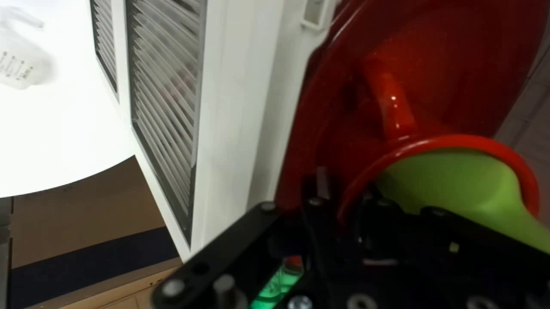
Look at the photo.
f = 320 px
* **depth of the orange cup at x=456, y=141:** 13.5 centimetres.
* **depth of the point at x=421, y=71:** 21.4 centimetres.
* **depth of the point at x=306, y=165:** 17.7 centimetres.
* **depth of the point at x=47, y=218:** 108.0 centimetres.
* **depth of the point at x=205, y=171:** 18.8 centimetres.
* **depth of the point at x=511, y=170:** 14.3 centimetres.
